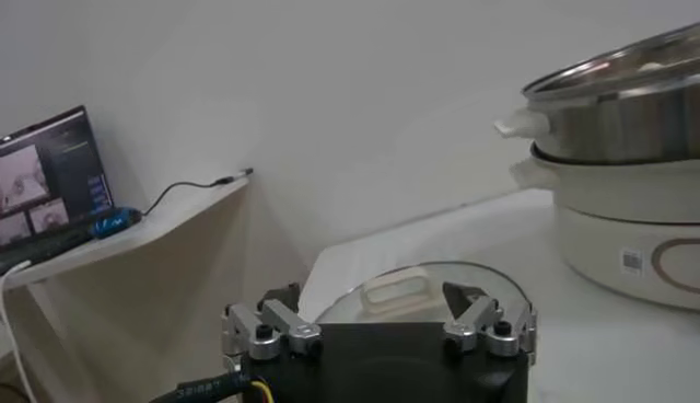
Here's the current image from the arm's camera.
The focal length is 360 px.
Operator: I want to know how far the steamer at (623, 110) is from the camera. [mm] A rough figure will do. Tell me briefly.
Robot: Roughly 280 mm from the viewpoint.
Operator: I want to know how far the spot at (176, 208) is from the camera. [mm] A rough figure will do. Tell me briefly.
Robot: Roughly 602 mm from the viewpoint.
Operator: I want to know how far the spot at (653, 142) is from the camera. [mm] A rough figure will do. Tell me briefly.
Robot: Roughly 274 mm from the viewpoint.
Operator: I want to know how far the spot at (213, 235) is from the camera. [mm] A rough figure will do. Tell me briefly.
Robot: Roughly 823 mm from the viewpoint.
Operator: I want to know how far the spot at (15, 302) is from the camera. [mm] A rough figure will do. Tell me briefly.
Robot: Roughly 725 mm from the viewpoint.
